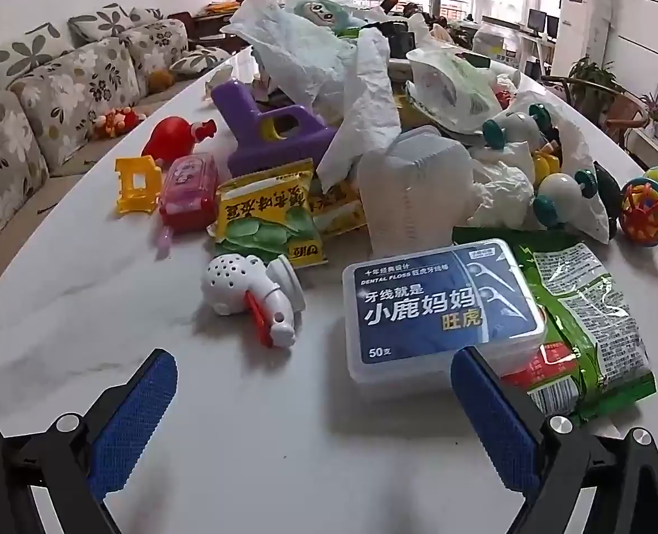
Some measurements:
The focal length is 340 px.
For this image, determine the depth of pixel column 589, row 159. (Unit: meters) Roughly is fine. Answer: 0.19 meters
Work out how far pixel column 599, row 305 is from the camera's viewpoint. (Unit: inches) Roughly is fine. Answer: 6 inches
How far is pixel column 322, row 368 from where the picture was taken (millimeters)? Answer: 148 millimeters
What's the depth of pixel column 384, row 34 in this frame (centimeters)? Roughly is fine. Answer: 25 centimeters
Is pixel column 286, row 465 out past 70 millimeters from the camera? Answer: yes
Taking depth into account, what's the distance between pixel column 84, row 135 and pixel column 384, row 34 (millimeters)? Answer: 1510 millimeters
